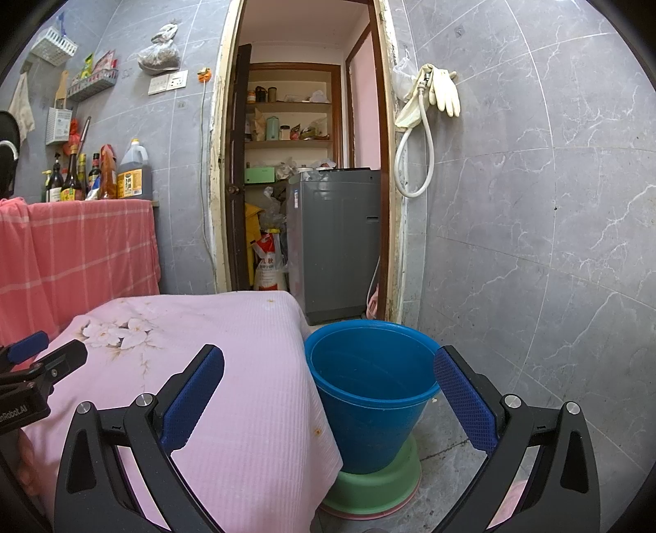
[request] i need the depth for the spot at (307, 377)
Use millimeters. Reply in plain English.
[reply] The distance between the lens and the spot at (307, 377) is 276 millimetres.
[request] Relative to the spot at (515, 135), how far back does the spot at (242, 274) sit in millimeters? Reply in plain English.
[reply] The distance from the camera to the spot at (242, 274) minus the distance to the spot at (515, 135) comes out to 1238 millimetres.
[request] depth from camera for the spot at (362, 185)
Use millimeters. Reply in plain English.
[reply] The distance between the lens and the spot at (362, 185) is 1296 millimetres.
